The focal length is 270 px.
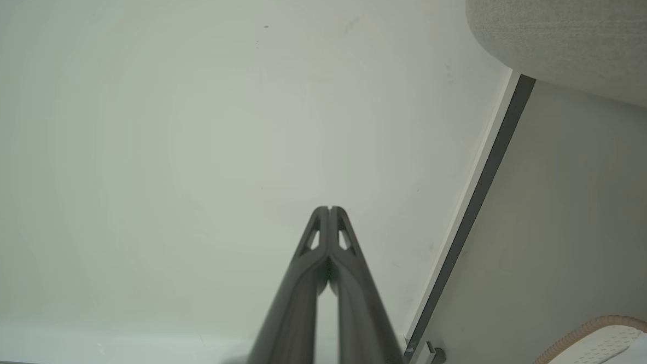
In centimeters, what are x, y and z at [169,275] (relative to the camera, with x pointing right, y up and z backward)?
(-47.2, -28.6, -81.0)

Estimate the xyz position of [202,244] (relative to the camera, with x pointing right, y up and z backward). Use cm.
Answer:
(-34.5, -17.9, -76.0)

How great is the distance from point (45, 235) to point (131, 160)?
0.38 meters

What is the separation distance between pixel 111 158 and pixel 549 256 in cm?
97.5

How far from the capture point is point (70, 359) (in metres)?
0.99

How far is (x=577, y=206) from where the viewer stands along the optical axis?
0.46 m

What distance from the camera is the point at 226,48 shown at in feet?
1.75

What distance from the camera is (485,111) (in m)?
0.60

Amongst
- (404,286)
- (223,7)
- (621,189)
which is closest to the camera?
(621,189)

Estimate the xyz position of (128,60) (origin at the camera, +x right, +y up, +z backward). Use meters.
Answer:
(-0.381, 0.237, -0.536)

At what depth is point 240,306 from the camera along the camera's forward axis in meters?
0.89

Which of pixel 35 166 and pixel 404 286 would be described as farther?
pixel 404 286

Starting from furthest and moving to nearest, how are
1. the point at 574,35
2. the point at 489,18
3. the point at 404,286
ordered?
the point at 404,286
the point at 489,18
the point at 574,35

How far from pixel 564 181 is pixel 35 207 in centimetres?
121.5

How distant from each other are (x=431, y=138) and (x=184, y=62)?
0.55 metres

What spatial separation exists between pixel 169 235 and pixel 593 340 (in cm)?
89.2

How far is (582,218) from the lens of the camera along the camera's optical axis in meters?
0.45

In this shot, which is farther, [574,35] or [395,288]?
[395,288]

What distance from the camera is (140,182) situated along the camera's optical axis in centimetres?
65.9

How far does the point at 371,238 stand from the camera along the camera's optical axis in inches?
30.19

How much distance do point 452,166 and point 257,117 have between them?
48.4 centimetres

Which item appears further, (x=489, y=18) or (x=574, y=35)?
(x=489, y=18)

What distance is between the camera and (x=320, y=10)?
0.51m
